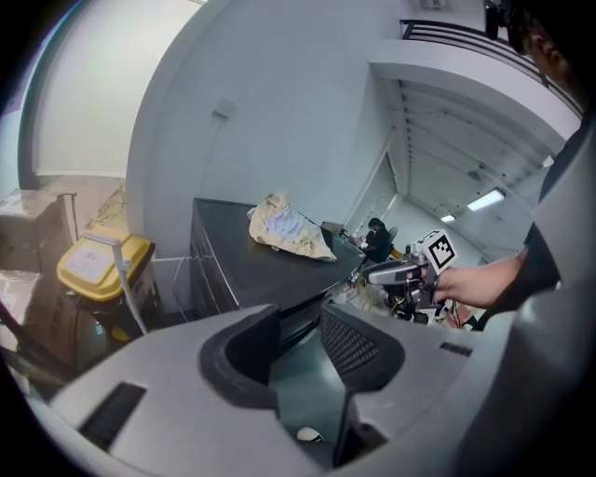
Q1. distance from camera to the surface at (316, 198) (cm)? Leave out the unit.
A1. 134.0

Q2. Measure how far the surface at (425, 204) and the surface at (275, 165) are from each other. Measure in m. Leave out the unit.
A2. 5.856

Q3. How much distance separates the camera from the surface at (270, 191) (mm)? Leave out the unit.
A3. 949

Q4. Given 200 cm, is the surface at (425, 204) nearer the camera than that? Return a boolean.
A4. False

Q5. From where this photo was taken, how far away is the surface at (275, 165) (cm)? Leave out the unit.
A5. 85.6

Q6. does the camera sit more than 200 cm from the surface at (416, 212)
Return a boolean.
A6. True

